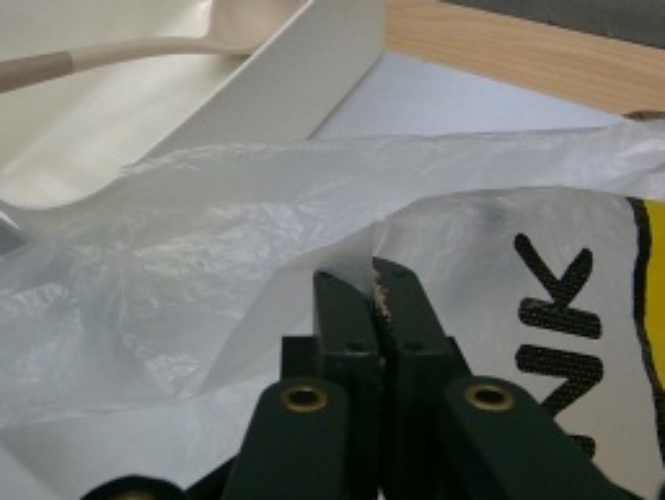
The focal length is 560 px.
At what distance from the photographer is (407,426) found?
0.252 ft

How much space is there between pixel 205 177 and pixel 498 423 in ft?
0.649

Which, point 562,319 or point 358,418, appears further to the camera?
point 562,319

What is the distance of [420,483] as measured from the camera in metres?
0.078

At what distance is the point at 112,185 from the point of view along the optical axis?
224 mm

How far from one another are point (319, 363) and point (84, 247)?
7.31 inches

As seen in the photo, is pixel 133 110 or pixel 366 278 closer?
pixel 366 278

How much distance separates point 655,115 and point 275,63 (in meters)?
0.243

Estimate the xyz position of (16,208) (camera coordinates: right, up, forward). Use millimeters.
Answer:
(-130, 17, 224)

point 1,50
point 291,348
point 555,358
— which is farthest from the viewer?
point 1,50

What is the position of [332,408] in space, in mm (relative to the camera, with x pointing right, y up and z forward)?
(0, -19, 68)

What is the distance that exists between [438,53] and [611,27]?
44.31 inches

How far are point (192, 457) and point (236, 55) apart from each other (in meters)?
0.289

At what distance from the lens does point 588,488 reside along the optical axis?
5.5 centimetres

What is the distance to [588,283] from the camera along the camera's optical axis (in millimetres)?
161

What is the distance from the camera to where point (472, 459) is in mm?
62

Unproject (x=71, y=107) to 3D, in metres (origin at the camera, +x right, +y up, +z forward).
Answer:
(-0.191, 0.104, 0.400)

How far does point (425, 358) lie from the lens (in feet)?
0.251

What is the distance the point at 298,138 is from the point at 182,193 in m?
0.116

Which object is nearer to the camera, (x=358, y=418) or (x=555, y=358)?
(x=358, y=418)

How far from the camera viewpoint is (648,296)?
164 millimetres

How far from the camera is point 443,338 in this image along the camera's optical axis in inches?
3.20

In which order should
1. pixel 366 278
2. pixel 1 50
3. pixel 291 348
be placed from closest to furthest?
1. pixel 291 348
2. pixel 366 278
3. pixel 1 50
